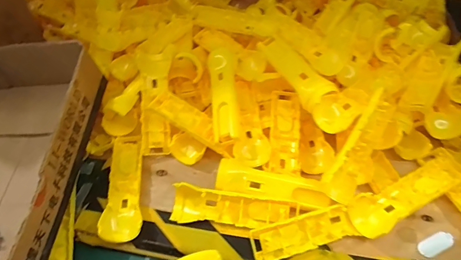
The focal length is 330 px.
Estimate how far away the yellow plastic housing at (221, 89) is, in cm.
52.0
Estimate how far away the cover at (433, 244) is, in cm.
41.5
